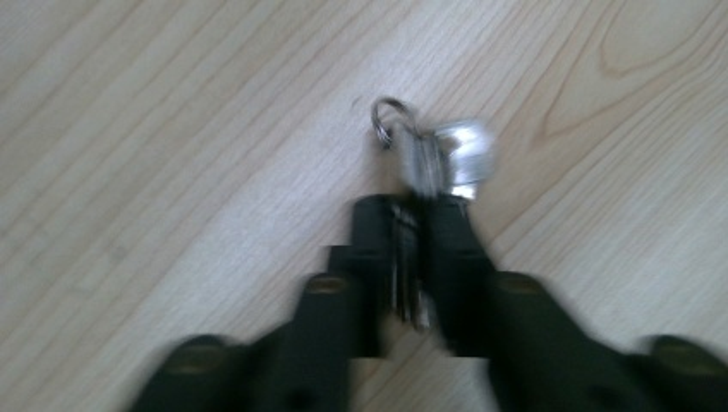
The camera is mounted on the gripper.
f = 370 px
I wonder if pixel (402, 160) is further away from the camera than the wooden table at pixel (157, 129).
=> no
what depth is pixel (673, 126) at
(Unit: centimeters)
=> 11.3
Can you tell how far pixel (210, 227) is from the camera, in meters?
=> 0.112
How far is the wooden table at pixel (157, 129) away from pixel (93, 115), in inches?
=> 0.8
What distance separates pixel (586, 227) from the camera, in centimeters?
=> 11.1
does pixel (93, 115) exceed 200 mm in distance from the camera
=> no
